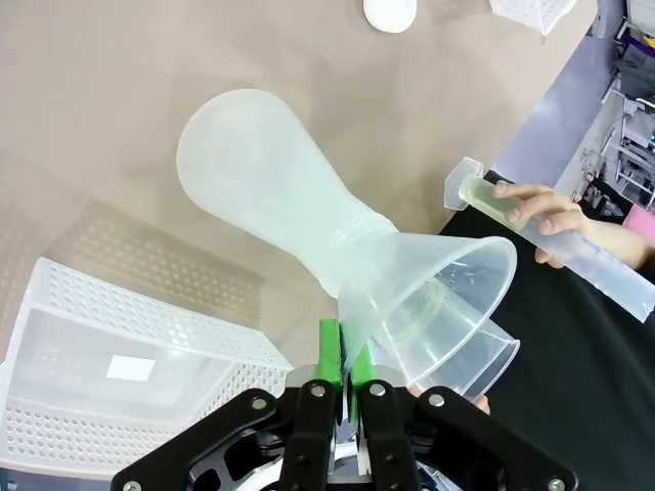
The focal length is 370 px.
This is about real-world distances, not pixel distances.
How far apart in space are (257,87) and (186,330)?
0.697ft

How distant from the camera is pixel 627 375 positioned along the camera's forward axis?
13.38 inches

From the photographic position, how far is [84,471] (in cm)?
27.7

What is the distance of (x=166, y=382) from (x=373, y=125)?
0.36 m

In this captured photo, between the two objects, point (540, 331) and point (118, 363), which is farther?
point (540, 331)

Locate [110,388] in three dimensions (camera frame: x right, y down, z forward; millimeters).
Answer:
(-241, 150, 339)

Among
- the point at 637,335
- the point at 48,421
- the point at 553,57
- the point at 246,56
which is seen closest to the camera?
the point at 246,56

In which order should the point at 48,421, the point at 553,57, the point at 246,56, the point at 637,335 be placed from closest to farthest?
the point at 246,56, the point at 48,421, the point at 637,335, the point at 553,57

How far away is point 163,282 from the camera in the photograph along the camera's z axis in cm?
31.7

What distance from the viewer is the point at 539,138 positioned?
2.61 m

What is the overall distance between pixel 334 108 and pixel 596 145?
4.85 metres

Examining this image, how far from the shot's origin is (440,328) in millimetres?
173

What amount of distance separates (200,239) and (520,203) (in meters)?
0.30

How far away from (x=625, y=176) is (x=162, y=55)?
674.8 cm

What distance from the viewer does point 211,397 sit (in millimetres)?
440

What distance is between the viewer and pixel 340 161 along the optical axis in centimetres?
35.8

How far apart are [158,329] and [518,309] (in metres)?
0.44

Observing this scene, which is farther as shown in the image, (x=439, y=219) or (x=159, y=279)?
(x=439, y=219)

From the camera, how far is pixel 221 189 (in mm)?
295

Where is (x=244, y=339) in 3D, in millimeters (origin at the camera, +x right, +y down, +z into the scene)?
(-89, 90, 372)

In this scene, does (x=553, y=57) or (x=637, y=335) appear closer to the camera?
(x=637, y=335)

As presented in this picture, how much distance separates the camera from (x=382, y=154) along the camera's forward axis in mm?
384

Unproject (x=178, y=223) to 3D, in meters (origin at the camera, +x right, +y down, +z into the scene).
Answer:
(-0.127, -0.024, 0.294)
